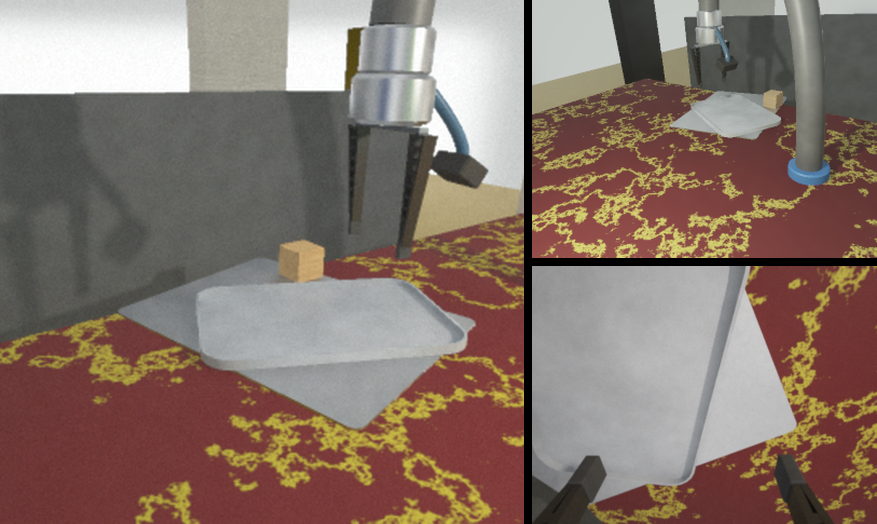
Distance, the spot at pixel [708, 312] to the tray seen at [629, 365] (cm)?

9.6

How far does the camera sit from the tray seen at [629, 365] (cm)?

20.6

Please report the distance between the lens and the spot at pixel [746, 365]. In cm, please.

20.9

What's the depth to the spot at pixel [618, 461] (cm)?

28.2

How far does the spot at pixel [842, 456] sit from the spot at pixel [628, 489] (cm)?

32.6

